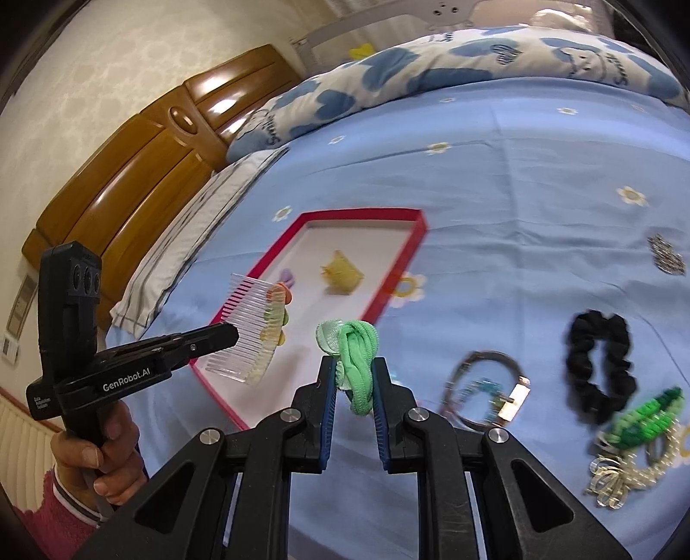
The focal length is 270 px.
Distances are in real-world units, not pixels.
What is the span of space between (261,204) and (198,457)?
24.71 inches

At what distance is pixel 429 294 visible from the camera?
24.1cm

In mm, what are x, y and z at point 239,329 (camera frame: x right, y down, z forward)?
(-93, 28, 207)

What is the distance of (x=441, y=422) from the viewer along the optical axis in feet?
0.237

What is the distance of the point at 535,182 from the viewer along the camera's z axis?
254 mm

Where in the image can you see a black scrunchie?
(601, 365)

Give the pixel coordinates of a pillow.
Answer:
(475,60)

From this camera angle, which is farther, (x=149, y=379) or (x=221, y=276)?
(x=221, y=276)

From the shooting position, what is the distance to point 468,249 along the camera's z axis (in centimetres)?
25.0

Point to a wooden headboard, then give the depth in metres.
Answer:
(142,163), 0.725 metres

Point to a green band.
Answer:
(647, 420)

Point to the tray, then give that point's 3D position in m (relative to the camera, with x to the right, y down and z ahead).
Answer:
(420,228), at (0.077, -0.074, 0.279)

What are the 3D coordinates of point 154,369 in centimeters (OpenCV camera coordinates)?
(-11.3, 4.2, 11.8)

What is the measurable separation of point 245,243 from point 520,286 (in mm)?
476

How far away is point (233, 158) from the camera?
90.0 centimetres

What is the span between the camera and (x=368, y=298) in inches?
10.63

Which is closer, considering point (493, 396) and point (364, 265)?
point (493, 396)

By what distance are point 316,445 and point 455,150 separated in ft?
1.488

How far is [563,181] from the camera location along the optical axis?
234mm

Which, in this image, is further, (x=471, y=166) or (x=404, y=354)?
(x=471, y=166)

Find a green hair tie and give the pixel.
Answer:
[355,362]

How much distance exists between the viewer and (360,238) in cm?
33.8

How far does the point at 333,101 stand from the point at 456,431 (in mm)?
952
